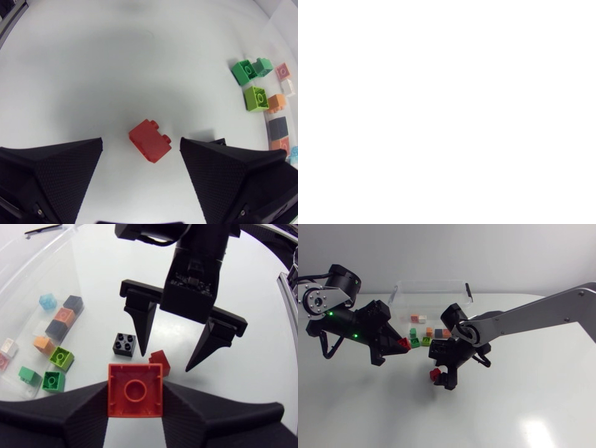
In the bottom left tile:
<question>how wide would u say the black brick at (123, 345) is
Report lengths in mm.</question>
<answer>31mm</answer>
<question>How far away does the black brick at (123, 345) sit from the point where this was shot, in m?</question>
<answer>0.276m</answer>
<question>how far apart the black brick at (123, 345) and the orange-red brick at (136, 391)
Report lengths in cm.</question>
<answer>17.9cm</answer>
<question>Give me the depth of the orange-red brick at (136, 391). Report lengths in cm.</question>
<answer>9.9cm</answer>
